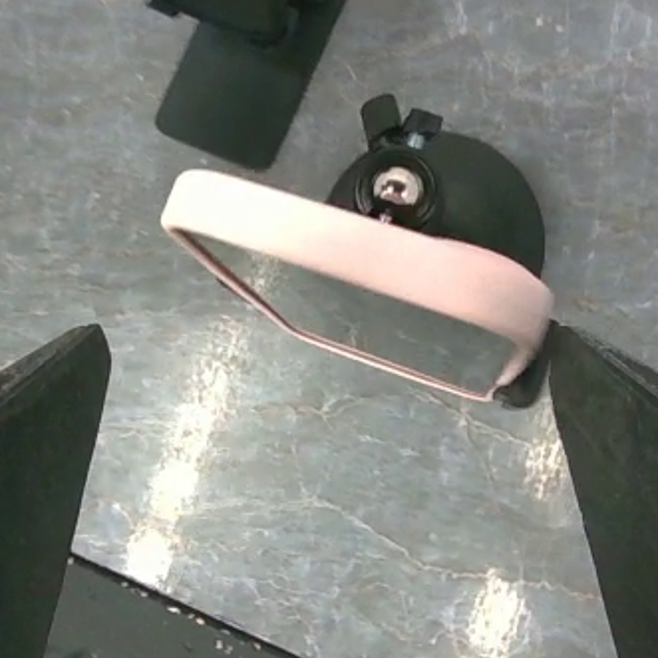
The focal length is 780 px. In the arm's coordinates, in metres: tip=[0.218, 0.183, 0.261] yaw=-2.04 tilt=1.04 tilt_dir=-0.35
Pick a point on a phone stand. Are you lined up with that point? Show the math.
Phone stand: at (432, 181)
Going straight down, the gripper lands at: (427, 356)
Gap right in the picture: about 0.016 m
Gap up in the picture: about 0.048 m
Picture right, in the arm's axes = (cos(yaw), sin(yaw)) = (cos(-2.04), sin(-2.04)) = (-0.452, -0.892)
Picture up, in the arm's axes = (-sin(yaw), cos(yaw)) = (0.892, -0.452)
Move = gap right * picture right + gap up * picture up = 0.016 * (-0.452, -0.892) + 0.048 * (0.892, -0.452) = (0.036, -0.036) m
Goal = tip + move = (0.218, 0.183) + (0.036, -0.036) = (0.254, 0.147) m
Distance to move = sqrt(0.036^2 + (-0.036)^2) = 0.051 m
Lined up (within 0.02 m)? 0.051 >= 0.02, so no
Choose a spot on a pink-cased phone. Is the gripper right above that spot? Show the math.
Pink-cased phone: at (468, 283)
Going straight down, the gripper lands at: (427, 356)
Gap right in the picture: about 0.027 m
Gap up in the picture: about 0.009 m
Picture right, in the arm's axes = (cos(yaw), sin(yaw)) = (cos(-2.04), sin(-2.04)) = (-0.452, -0.892)
Picture up, in the arm's axes = (-sin(yaw), cos(yaw)) = (0.892, -0.452)
Move = gap right * picture right + gap up * picture up = 0.027 * (-0.452, -0.892) + 0.009 * (0.892, -0.452) = (-0.004, -0.028) m
Goal = tip + move = (0.218, 0.183) + (-0.004, -0.028) = (0.214, 0.155) m
Distance to move = sqrt((-0.004)^2 + (-0.028)^2) = 0.028 m
Lined up (within 0.02 m)? 0.028 >= 0.02, so no
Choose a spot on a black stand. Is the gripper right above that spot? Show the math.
Black stand: at (233, 94)
Going straight down, the gripper lands at: (427, 356)
Gap right in the picture: about -0.098 m
Gap up in the picture: about 0.139 m
Picture right, in the arm's axes = (cos(yaw), sin(yaw)) = (cos(-2.04), sin(-2.04)) = (-0.452, -0.892)
Picture up, in the arm's axes = (-sin(yaw), cos(yaw)) = (0.892, -0.452)
Move = gap right * picture right + gap up * picture up = -0.098 * (-0.452, -0.892) + 0.139 * (0.892, -0.452) = (0.168, 0.025) m
Goal = tip + move = (0.218, 0.183) + (0.168, 0.025) = (0.386, 0.208) m
Distance to move = sqrt(0.168^2 + 0.025^2) = 0.170 m
Lined up (within 0.02 m)? 0.170 >= 0.02, so no
